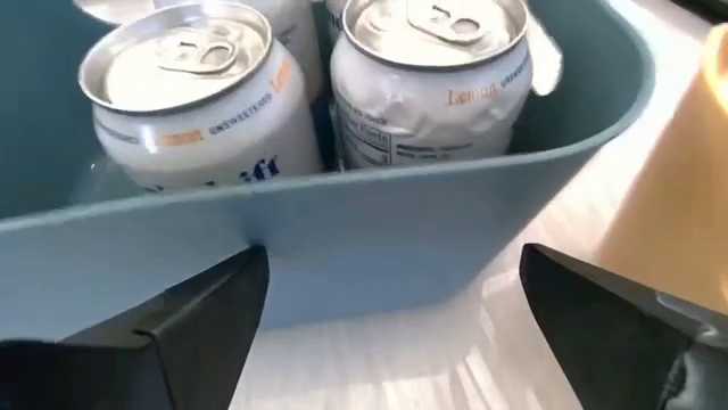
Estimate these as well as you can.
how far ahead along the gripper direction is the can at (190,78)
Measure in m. I'd say 0.020 meters.
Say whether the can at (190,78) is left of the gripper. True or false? true
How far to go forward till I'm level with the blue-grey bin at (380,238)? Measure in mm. The blue-grey bin at (380,238): 6 millimeters.
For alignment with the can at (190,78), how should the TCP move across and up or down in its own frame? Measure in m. Shift 0.062 meters to the left and 0.052 meters up.
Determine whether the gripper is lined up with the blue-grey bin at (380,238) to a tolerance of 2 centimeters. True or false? true
